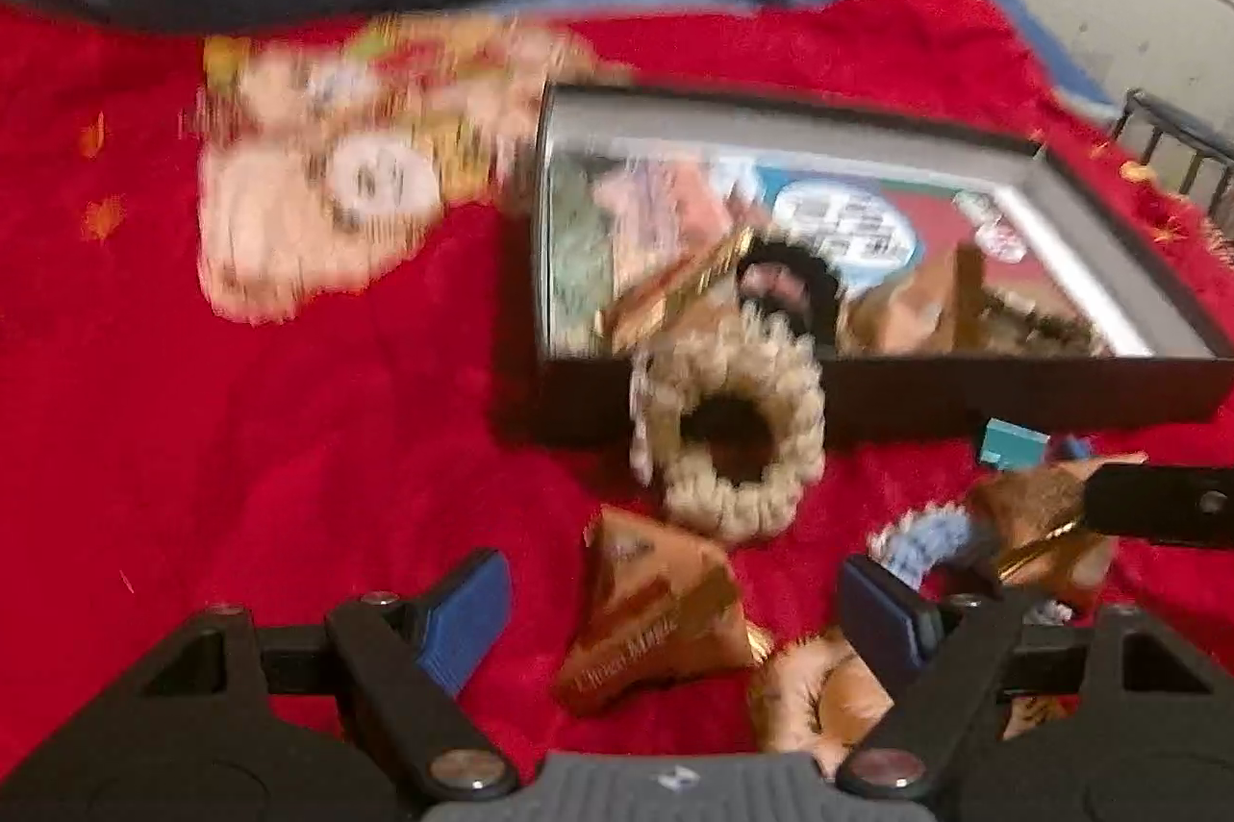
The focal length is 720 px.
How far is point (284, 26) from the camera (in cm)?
45.6
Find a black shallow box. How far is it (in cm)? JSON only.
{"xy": [1182, 365], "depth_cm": 25.0}
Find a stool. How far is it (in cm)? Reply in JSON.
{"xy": [1161, 118], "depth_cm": 114.4}
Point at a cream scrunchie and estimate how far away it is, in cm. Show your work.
Position in the image: (749, 357)
Edges: (727, 319), (727, 541)
Size in the image = 541 - 319 = 222 px
Physical size ≈ 6.5 cm
Depth = focal length · physical size / size in the image = 720 · 6.5 / 222 = 21.1 cm
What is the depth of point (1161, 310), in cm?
32.4
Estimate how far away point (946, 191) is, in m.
0.390
